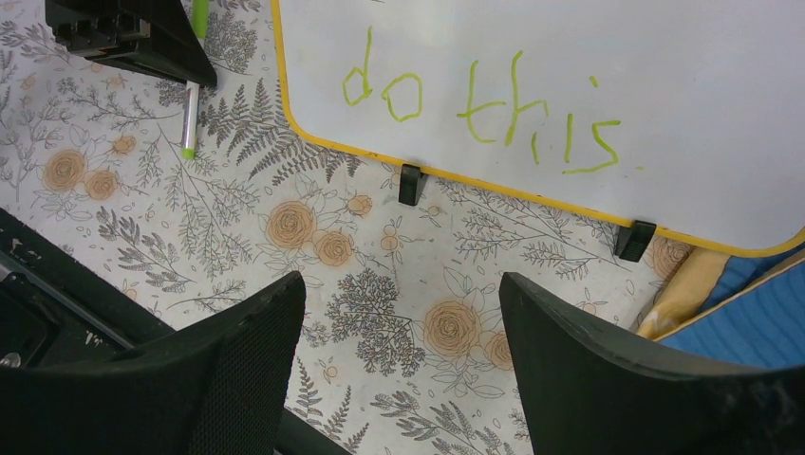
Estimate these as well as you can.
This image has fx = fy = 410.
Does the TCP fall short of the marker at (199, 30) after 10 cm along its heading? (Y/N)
Y.
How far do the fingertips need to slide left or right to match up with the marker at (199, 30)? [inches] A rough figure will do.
Roughly 7 in to the left for the marker at (199, 30).
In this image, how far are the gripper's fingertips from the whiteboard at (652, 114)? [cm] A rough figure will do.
About 18 cm.
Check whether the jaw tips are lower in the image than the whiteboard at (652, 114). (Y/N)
Y.
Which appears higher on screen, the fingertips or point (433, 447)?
The fingertips are higher in the frame.
